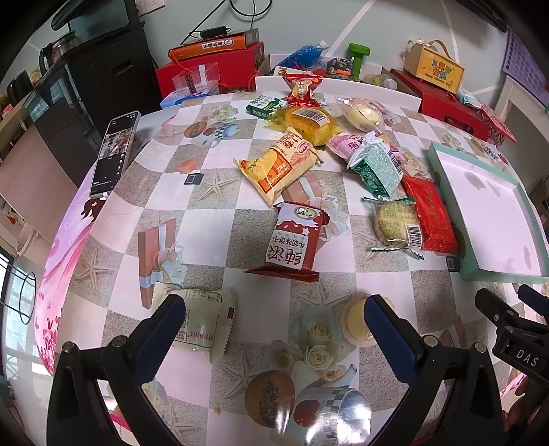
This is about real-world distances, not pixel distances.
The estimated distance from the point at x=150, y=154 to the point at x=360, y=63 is 0.697 m.
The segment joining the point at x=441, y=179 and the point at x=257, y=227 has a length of 0.275 m.
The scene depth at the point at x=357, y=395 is 0.129 m.
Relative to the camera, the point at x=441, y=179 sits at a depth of 0.229 m.
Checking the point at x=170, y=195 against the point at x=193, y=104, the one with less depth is the point at x=170, y=195.
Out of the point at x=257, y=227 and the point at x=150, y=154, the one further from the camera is the point at x=150, y=154.
